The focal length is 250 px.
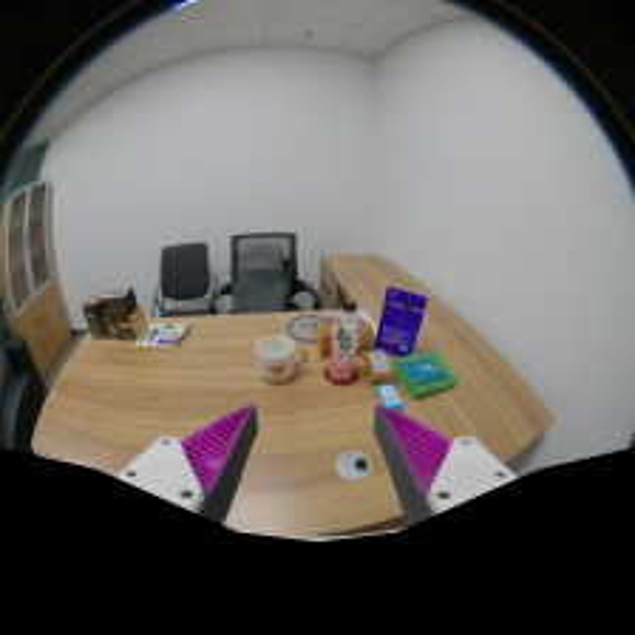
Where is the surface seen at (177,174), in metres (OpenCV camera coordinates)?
(-1.050, -1.061, 1.391)

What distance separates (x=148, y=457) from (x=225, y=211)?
186.9 centimetres

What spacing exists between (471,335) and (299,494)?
82.4cm

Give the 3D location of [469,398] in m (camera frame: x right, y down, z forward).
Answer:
(0.408, 0.220, 0.552)

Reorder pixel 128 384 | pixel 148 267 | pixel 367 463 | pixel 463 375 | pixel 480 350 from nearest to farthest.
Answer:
pixel 367 463 → pixel 128 384 → pixel 463 375 → pixel 480 350 → pixel 148 267

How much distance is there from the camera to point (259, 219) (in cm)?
171.5

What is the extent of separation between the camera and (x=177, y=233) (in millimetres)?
1612

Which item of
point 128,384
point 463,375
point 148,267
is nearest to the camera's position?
point 128,384

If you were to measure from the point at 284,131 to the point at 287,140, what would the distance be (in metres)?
0.077

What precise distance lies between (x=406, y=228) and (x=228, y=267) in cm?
133.5

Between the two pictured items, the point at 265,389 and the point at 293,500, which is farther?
the point at 265,389

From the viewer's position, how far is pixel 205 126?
4.123 feet

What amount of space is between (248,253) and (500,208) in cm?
130.5

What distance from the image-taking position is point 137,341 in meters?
0.681

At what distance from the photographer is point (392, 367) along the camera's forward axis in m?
0.643

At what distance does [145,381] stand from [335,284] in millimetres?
997

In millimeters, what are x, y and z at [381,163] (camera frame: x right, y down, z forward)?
(464, -1127, 1524)

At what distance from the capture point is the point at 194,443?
3.94 inches

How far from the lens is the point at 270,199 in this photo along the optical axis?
65.30 inches

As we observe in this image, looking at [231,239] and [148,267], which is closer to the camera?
[231,239]

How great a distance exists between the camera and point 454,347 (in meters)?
0.761

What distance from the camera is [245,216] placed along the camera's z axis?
1.680 meters

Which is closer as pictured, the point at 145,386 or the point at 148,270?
the point at 145,386
